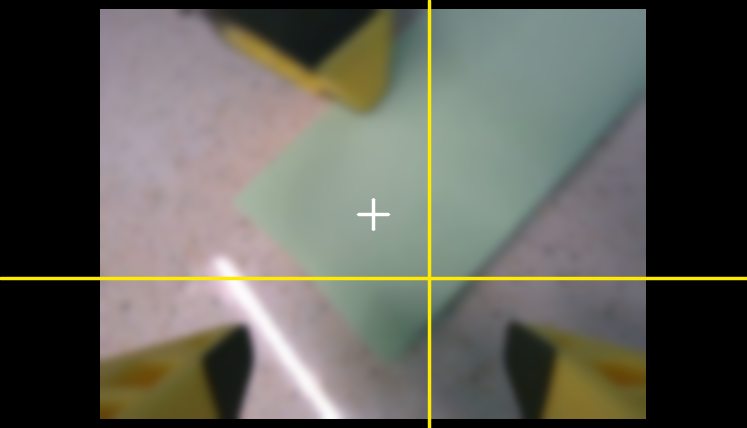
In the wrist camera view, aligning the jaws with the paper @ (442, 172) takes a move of 3.0 cm to the right and 2.3 cm up.
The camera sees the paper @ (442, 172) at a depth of 15.4 cm.
